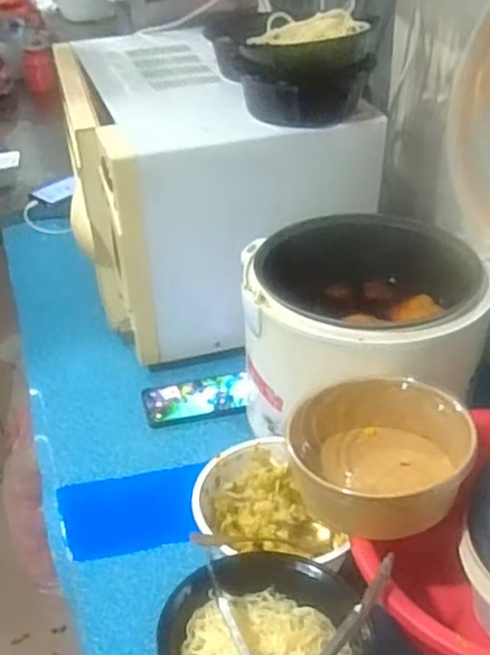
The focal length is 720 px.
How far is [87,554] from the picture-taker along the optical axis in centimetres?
73.5

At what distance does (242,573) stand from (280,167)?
518 mm

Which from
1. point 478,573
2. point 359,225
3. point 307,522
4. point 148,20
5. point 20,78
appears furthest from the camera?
point 20,78

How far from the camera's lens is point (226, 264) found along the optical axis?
0.972m

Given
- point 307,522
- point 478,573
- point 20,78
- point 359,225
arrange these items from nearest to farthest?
point 478,573
point 307,522
point 359,225
point 20,78

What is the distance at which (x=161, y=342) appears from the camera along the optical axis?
97.5 cm

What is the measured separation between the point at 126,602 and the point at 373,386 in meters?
0.325

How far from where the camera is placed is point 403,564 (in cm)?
69.4

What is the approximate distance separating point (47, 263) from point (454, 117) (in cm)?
72.9

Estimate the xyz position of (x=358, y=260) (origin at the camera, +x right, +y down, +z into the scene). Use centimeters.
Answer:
(13.1, -7.2, 86.5)

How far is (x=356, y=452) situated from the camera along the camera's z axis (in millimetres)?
677

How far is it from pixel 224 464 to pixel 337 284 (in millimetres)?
273

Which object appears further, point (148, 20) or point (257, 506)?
point (148, 20)

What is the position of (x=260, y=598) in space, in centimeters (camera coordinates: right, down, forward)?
(1.3, 23.5, 59.1)

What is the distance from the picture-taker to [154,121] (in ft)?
3.067

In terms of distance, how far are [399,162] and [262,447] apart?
2.063 feet

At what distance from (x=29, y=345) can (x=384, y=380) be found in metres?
0.587

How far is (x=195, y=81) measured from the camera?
107.5 centimetres

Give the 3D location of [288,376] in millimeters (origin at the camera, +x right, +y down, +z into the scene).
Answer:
(44, 53, 743)

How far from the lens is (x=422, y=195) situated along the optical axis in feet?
3.842

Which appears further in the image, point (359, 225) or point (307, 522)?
point (359, 225)

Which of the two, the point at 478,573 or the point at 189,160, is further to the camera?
the point at 189,160

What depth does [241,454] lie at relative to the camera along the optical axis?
2.436ft
